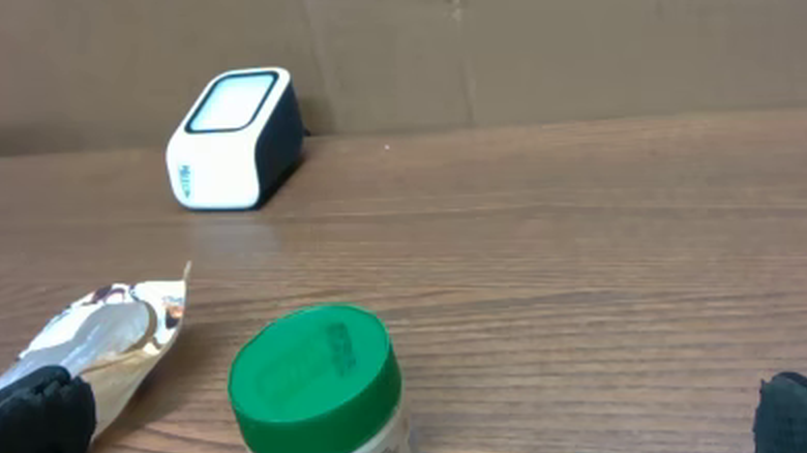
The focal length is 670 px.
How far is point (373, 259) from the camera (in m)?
0.476
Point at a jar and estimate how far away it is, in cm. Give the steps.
Pixel: (315, 375)
Opposite edges: (250, 448), (403, 406)
Size in pixels = √((403 - 250)² + (448 - 406)²) = 159 px
Real size ≈ 5.9 cm
Distance = focal length × real size / size in pixels = 670 × 5.9 / 159 = 24.9 cm
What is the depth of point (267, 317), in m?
0.437
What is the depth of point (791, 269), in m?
0.389
